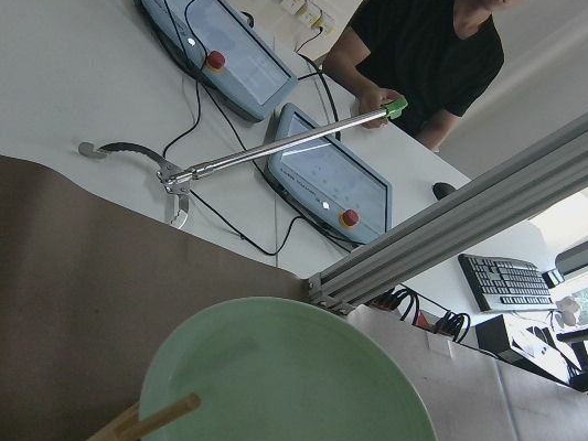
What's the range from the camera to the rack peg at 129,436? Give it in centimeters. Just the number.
31.7
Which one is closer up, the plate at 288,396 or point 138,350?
plate at 288,396
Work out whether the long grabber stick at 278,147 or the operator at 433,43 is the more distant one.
operator
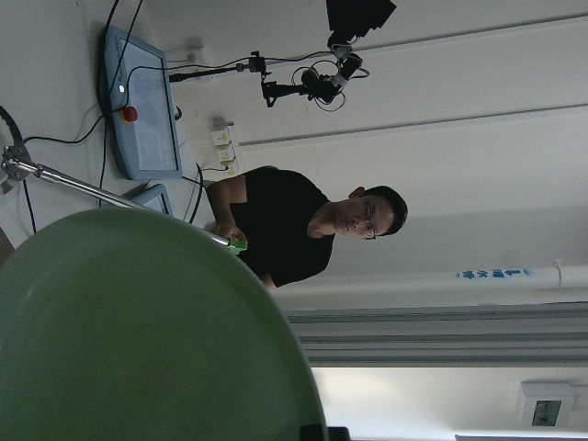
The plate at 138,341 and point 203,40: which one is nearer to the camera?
plate at 138,341
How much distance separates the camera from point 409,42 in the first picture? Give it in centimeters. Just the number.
147.7
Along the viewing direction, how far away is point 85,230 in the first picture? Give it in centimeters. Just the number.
47.3
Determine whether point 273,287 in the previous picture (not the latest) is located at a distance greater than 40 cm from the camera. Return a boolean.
true
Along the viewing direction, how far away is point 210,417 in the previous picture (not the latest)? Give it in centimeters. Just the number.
35.1
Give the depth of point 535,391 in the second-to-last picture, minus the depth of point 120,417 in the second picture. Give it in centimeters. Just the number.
72.0
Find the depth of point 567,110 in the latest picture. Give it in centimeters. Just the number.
217.5
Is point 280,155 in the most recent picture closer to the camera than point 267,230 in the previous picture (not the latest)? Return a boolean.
false
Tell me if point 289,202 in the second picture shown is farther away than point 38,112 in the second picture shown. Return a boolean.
true
